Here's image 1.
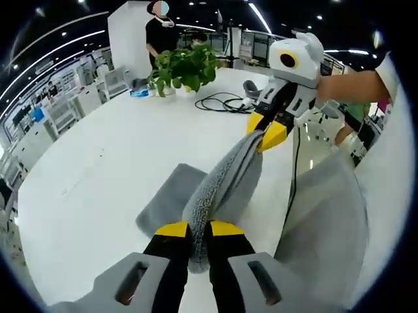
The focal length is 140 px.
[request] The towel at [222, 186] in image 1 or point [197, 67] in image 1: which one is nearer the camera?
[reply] towel at [222, 186] in image 1
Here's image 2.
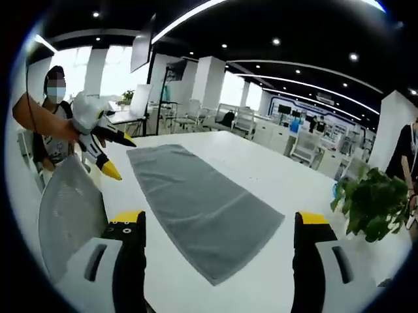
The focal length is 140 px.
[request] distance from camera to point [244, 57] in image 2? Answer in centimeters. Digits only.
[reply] 380.7
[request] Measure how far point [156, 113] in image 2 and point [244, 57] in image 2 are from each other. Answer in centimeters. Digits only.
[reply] 358.6
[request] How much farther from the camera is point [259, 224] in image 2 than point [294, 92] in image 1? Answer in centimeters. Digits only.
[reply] 19.8
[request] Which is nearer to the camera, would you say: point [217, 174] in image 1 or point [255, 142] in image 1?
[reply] point [217, 174] in image 1
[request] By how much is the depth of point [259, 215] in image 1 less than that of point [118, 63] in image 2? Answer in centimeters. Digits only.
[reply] 259.3
